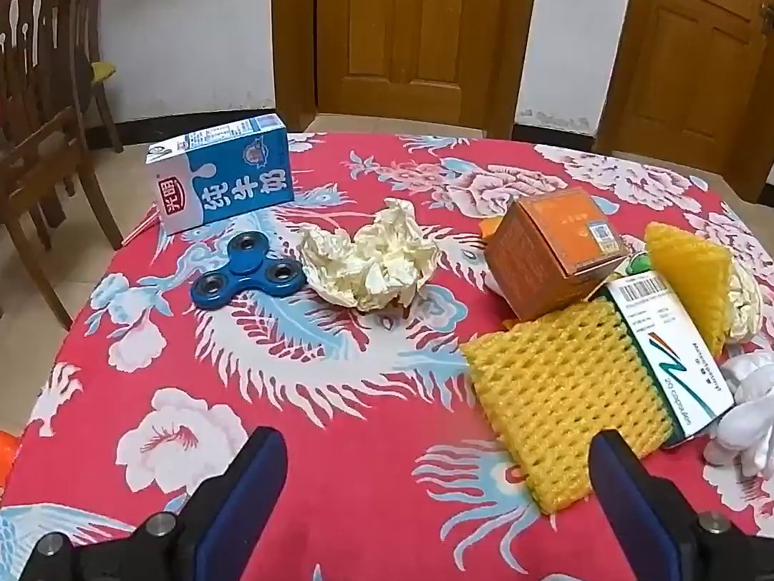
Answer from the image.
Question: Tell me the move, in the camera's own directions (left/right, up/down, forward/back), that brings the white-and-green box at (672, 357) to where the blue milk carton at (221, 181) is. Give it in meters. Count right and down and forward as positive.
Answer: -0.278, -0.119, +0.086

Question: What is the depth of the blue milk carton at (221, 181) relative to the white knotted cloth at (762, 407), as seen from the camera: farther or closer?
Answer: farther

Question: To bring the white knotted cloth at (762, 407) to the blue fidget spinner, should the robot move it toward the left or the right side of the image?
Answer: left

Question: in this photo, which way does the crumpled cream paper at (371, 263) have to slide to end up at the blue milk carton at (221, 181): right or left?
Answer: left

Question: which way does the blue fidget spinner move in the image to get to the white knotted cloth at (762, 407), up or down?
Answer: down

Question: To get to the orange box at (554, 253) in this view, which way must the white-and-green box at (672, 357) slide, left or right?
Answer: left

